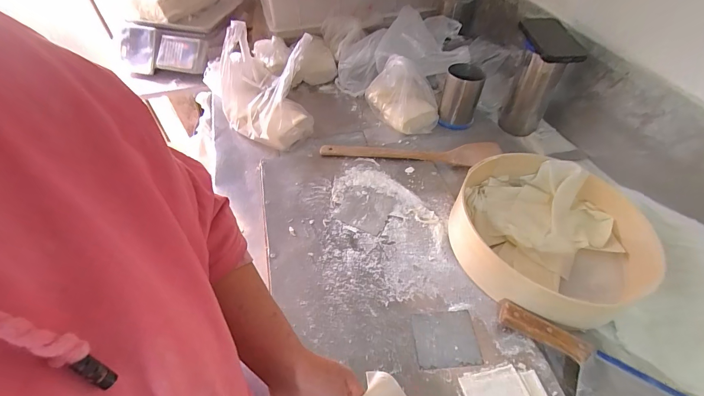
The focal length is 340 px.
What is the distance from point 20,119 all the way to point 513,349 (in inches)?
20.93

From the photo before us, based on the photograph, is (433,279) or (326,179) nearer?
(433,279)

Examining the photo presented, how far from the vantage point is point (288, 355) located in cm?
34.6

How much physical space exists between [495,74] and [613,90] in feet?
0.890

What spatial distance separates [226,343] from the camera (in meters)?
0.247

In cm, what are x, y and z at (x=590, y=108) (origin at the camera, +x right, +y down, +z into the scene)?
(50.8, -19.1, 72.2)

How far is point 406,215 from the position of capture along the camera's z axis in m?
0.608

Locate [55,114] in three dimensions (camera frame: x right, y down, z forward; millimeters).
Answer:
(-146, -41, 167)

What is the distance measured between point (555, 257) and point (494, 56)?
0.558 meters

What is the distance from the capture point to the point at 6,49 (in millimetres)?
160

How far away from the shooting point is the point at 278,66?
0.849 m

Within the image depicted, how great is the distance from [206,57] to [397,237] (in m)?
0.761

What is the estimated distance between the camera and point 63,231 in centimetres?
15.5

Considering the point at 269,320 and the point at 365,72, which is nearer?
the point at 269,320

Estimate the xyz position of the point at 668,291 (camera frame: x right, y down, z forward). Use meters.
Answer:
(0.465, 0.138, 0.497)

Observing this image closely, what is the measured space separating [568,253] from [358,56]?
2.098 feet

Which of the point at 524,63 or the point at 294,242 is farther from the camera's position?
the point at 524,63

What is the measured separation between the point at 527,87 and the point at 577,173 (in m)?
0.253

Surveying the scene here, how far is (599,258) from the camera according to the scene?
0.551 metres

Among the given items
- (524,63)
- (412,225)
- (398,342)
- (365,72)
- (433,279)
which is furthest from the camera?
(365,72)

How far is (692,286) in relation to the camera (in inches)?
19.46

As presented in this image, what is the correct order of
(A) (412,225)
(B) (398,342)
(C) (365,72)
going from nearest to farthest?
(B) (398,342) → (A) (412,225) → (C) (365,72)

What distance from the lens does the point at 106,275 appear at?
0.553 ft
